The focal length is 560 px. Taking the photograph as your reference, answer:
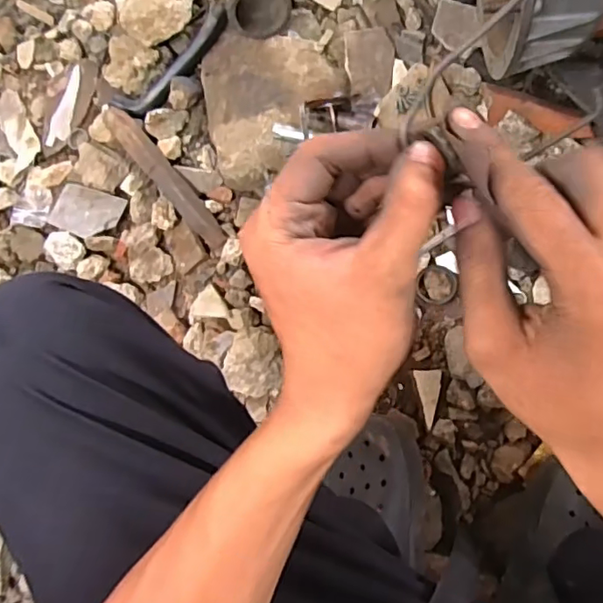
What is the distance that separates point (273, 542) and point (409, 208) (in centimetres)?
17.9

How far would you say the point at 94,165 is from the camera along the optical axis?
0.773m

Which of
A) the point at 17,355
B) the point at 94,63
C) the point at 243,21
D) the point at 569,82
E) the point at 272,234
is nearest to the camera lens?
the point at 272,234

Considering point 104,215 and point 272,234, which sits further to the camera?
point 104,215

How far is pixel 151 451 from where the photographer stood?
34.7 centimetres

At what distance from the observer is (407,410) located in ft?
2.239

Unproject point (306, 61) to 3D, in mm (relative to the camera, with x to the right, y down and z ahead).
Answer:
(8, -314, 699)

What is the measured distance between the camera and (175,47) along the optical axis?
75.0cm

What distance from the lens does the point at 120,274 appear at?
2.549 feet

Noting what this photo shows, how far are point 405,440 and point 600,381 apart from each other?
463 millimetres

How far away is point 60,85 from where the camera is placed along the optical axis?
79.7 centimetres

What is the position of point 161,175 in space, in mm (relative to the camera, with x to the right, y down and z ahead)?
(-177, -164, 720)

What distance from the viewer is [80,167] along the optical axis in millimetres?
788

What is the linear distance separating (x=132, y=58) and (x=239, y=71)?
148 millimetres

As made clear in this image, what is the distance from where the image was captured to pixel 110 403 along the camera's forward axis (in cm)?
33.9

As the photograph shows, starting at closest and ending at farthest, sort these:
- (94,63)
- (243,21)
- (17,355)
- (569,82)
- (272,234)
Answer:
(272,234), (17,355), (569,82), (243,21), (94,63)

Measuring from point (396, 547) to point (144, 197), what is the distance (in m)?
0.513

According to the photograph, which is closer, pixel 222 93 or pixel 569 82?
pixel 569 82

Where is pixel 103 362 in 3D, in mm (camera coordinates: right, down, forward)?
(-113, 34, 344)

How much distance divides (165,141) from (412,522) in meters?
0.554

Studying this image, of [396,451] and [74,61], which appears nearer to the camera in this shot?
[396,451]

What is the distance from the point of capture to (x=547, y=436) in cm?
21.7

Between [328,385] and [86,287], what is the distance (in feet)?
0.658
